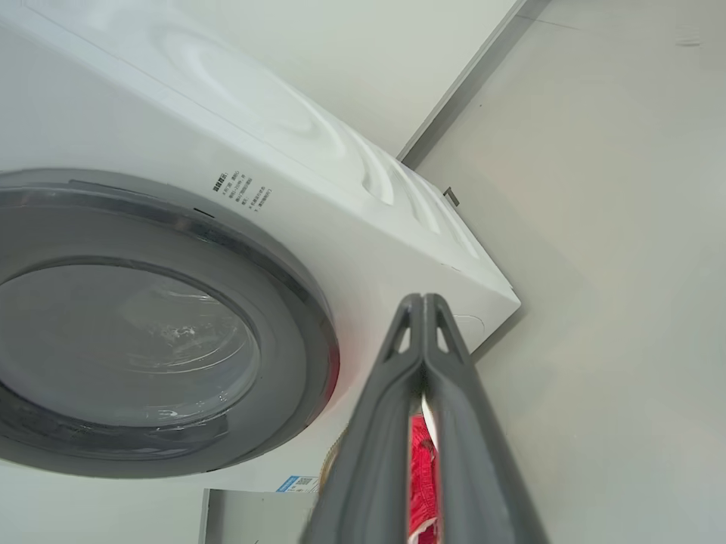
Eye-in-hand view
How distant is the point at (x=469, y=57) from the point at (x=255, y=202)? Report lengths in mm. 784
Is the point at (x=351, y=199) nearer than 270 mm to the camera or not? no
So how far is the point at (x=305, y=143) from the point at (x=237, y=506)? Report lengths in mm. 1078
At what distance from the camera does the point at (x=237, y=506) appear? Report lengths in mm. 1074
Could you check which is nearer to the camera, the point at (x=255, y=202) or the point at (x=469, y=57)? point at (x=255, y=202)
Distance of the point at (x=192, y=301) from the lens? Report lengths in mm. 482
